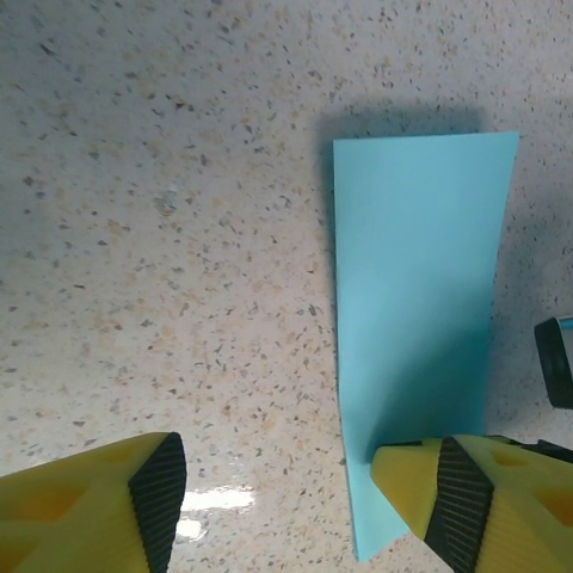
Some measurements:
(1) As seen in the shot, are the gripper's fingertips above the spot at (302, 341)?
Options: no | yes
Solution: no
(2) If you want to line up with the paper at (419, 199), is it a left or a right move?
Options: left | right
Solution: right
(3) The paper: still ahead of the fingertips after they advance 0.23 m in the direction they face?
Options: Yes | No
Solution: No
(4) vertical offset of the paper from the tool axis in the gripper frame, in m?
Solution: up by 0.010 m
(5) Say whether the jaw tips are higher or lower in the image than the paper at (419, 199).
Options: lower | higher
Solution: lower
